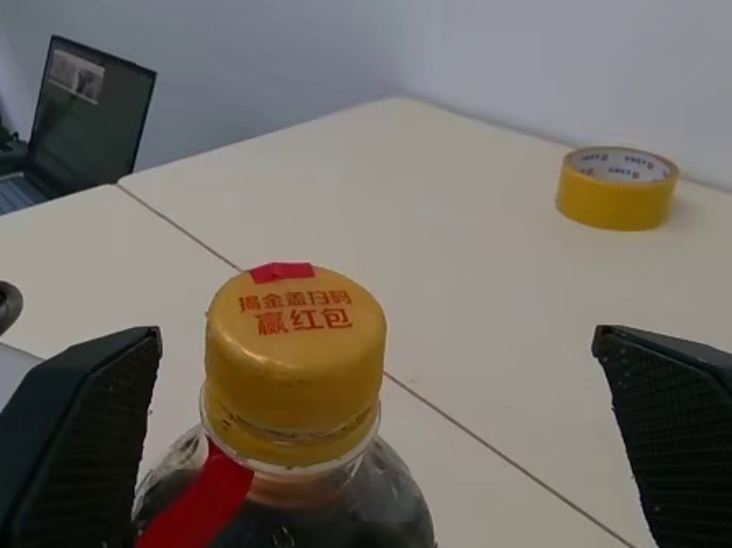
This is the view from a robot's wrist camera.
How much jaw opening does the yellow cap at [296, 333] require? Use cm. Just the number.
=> 2.3
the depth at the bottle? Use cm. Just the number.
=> 9.3
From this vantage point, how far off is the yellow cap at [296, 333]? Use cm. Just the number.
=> 8.3
